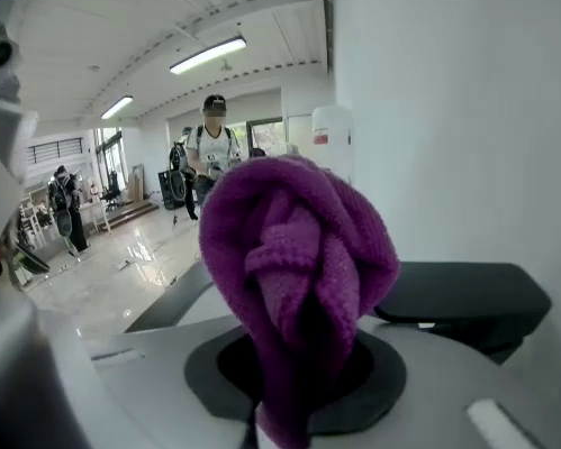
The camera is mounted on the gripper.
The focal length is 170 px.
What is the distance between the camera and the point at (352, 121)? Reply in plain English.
Depth: 97 cm.
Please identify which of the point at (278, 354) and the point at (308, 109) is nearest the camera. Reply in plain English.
The point at (278, 354), by the look of it.
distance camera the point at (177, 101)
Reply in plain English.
Estimated at 418 cm.
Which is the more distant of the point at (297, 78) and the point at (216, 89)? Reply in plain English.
The point at (216, 89), it's more distant.
